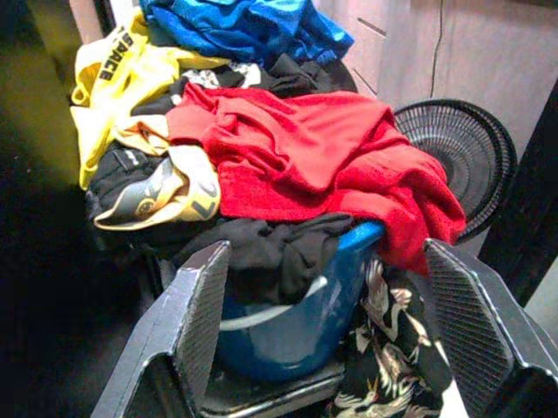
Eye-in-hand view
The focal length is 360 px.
depth reading for the surface at x=308, y=43: 53.1 centimetres
the surface at x=91, y=183 depth estimate: 32.5 centimetres
the surface at x=259, y=271 depth from viewpoint: 26.6 centimetres
farther from viewpoint the surface at x=112, y=166 vs the surface at x=392, y=333: the surface at x=392, y=333
depth to the surface at x=502, y=291: 7.8 centimetres
the surface at x=330, y=252 depth from viewpoint: 28.5 centimetres
